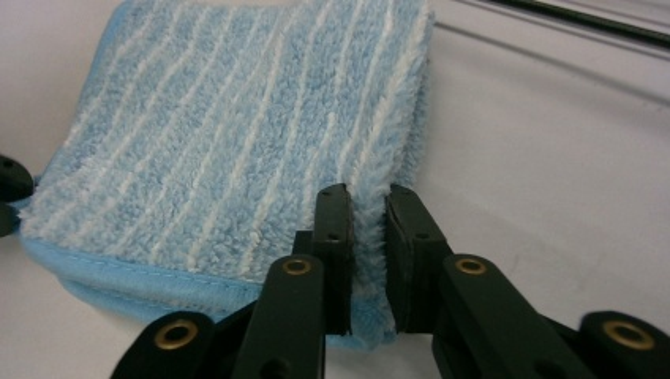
(1) i need the depth for the cloth at pixel <222, 142>
(Unit: inches)
Solution: 5.5 in
(2) Which one is more distant from the lens: the spot at pixel <41, 220> or the spot at pixel <52, 26>?
Solution: the spot at pixel <52, 26>
(3) Along the viewing direction, how far away is the spot at pixel <639, 259> in inches?
Solution: 4.1 in
(4) farther from camera: the spot at pixel <318, 147> than the spot at pixel <263, 38>? True or false?
Solution: false
(5) How far from the spot at pixel <394, 259> is the cloth at pixel <222, 142> in inches?
Solution: 3.6 in
(6) Please report the distance between the lens and the spot at pixel <394, 259>. (Unit: inches)
Solution: 3.3 in
(7) The spot at pixel <392, 341> from the spot at pixel <318, 147>, distance in inches?
Solution: 2.7 in
(8) The spot at pixel <392, 341>: more than 7 in from the lens or not? True or false?
Solution: false
